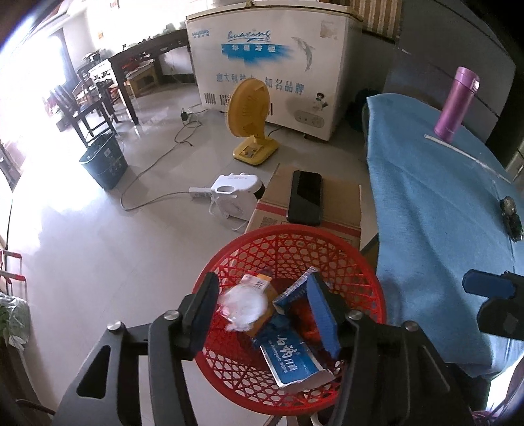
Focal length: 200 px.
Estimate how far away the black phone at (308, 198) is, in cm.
44.4
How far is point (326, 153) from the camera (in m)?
1.084
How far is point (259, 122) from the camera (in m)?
0.955
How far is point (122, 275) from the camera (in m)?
0.766
